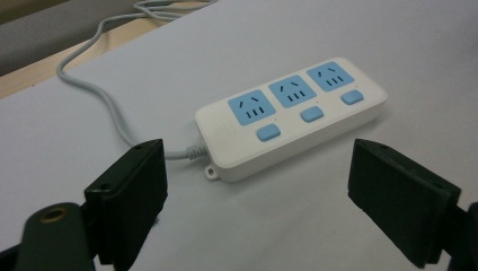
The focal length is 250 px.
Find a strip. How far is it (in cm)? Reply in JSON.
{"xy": [293, 113], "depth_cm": 21.5}
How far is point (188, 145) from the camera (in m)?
0.24
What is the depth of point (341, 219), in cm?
18.6
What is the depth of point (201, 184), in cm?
21.5
